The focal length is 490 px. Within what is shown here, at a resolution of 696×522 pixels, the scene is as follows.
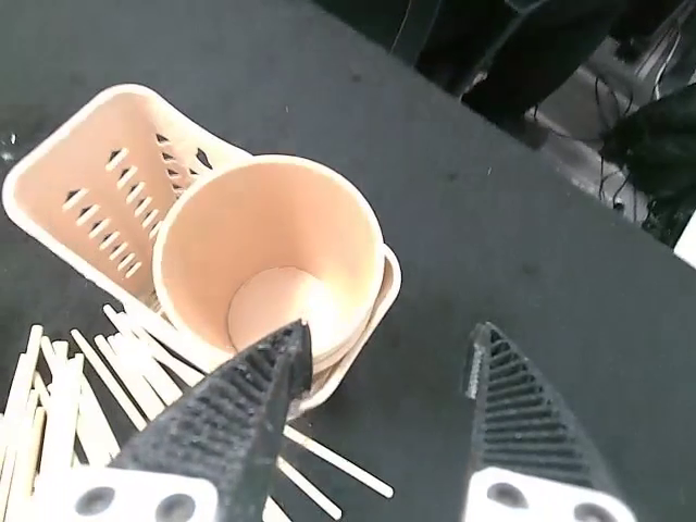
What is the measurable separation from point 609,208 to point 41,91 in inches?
17.16

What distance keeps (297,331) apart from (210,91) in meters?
0.30

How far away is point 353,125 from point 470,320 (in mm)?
171

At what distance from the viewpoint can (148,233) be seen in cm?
29.2

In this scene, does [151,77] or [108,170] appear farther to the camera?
[151,77]

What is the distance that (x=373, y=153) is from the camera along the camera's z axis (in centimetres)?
37.8

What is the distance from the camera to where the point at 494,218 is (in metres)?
0.37

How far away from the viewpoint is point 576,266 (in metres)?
0.37

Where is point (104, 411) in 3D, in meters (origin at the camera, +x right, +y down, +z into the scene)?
(-0.147, 0.098, 0.307)

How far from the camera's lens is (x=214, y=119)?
37.1 centimetres

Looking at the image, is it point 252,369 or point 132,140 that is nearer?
point 252,369

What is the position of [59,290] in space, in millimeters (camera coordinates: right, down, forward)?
(-184, 24, 323)

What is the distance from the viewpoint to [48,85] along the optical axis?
0.36 metres

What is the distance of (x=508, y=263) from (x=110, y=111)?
27.7 centimetres

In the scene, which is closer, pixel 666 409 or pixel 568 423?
pixel 568 423

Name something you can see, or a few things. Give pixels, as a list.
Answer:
- paper cups (271, 283)

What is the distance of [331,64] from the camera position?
39.7cm

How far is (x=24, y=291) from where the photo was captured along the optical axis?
320 mm
